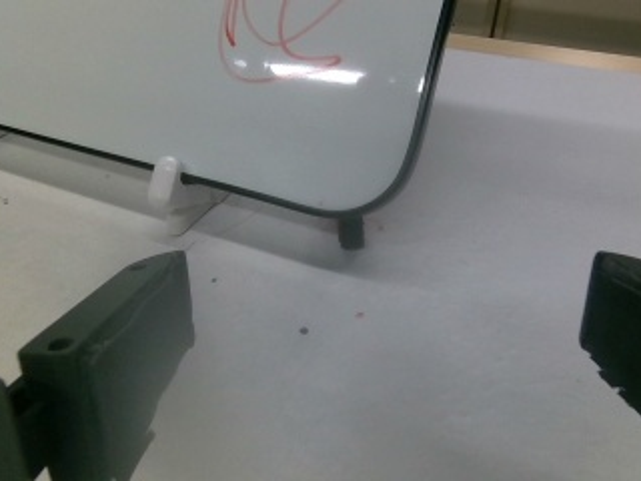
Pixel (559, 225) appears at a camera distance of 196 millimetres.
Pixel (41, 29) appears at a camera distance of 221 millimetres.
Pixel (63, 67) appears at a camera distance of 217 millimetres.
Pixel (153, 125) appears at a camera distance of 198 millimetres.
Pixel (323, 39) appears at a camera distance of 169 millimetres.
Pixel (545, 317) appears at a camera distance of 159 millimetres.
